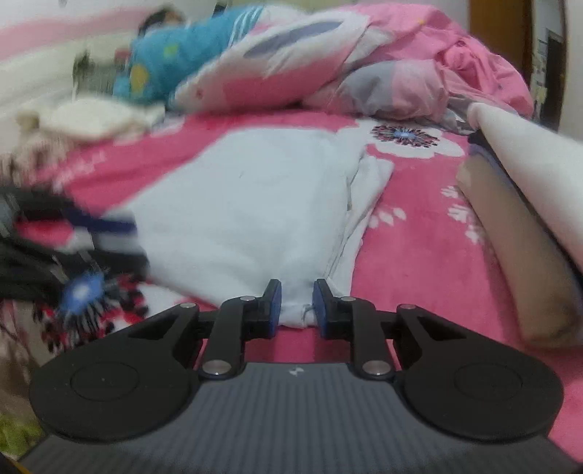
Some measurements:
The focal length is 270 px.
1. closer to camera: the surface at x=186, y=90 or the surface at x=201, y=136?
The surface at x=201, y=136
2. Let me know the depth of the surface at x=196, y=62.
About 60.9cm
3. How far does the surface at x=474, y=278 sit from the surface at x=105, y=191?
About 44.6cm
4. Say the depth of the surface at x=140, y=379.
About 4.8cm
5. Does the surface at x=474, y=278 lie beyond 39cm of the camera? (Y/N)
N
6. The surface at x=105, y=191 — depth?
About 31.7cm
